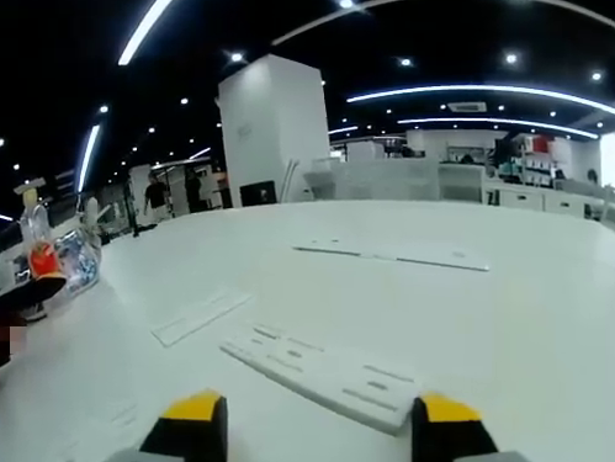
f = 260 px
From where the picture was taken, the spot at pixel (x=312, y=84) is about 3238 mm away.
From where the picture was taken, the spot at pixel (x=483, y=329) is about 157 mm away.
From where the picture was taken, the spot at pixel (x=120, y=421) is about 101 mm away.
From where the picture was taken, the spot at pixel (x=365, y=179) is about 1150 mm away.
